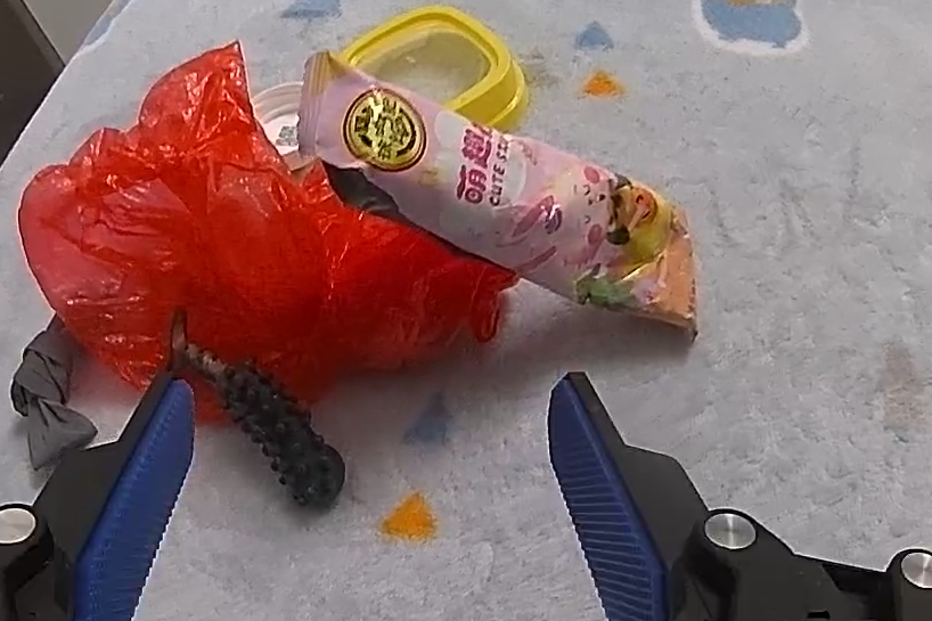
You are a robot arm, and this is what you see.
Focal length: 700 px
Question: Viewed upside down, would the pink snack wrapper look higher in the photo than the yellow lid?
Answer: Yes

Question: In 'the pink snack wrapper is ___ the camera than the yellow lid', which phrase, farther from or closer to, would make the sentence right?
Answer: Closer to

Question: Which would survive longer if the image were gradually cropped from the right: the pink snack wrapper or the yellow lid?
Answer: The yellow lid

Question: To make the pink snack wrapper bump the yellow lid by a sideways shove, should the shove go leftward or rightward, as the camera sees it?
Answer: Leftward

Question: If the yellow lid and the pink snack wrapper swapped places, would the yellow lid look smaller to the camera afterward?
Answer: No

